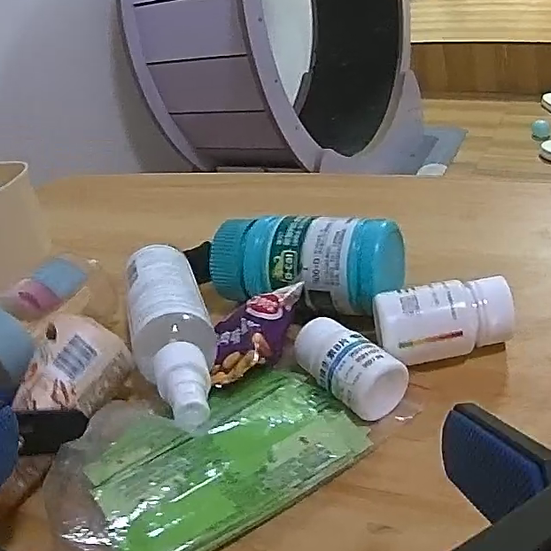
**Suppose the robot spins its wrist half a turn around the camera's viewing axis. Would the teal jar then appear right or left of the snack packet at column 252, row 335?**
Left

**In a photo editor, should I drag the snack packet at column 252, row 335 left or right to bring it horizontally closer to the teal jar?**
Right

